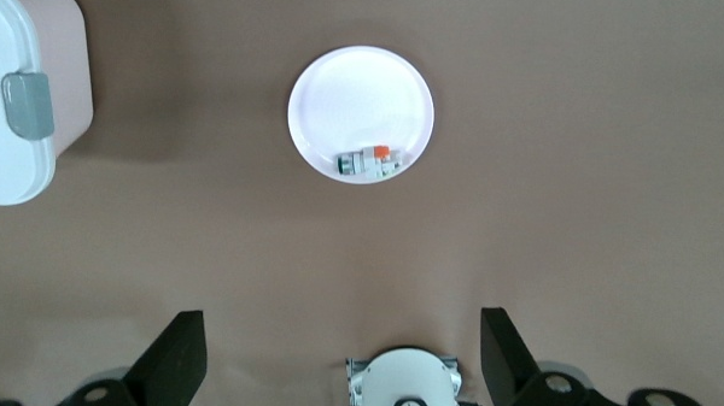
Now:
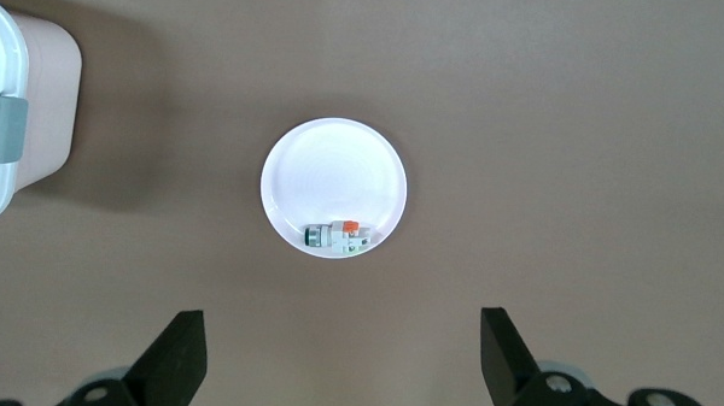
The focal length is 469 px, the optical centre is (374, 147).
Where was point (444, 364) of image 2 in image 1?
[480, 264]
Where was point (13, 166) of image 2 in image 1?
[49, 141]
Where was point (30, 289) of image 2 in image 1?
[86, 241]
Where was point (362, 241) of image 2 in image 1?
[394, 165]
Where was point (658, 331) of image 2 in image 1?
[681, 215]
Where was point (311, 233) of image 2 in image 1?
[344, 162]
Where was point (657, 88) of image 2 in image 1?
out of view
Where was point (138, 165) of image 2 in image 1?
[162, 116]
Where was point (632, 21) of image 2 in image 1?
out of view
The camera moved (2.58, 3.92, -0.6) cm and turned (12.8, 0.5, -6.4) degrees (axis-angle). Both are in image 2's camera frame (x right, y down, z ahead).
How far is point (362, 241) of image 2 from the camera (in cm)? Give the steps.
Same point in image 1: (394, 165)
Lens distortion: small
Without the rotation = (394, 165) rotated by (-12.8, -0.5, 6.4) degrees = (382, 274)
Disparity in y = 274 - 241 = 33 px
Pixels from centre = 274 - 147 = 127 px
Depth = (focal length * move down - pixels from centre * move ahead) / disparity = (469 * 3.92 - 127 * (-0.6)) / 33 = (1838.48 - (-76.2)) / 33 = 1914.68 / 33 = 58.0 cm
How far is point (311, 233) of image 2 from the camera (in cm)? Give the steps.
Same point in image 1: (344, 162)
Lens distortion: small
Without the rotation = (344, 162) rotated by (-12.8, -0.5, 6.4) degrees = (331, 265)
Disparity in y = 265 - 233 = 32 px
Pixels from centre = 265 - 147 = 118 px
Depth = (focal length * move down - pixels from centre * move ahead) / disparity = (469 * 3.92 - 118 * (-0.6)) / 32 = (1838.48 - (-70.8)) / 32 = 1909.28 / 32 = 59.7 cm
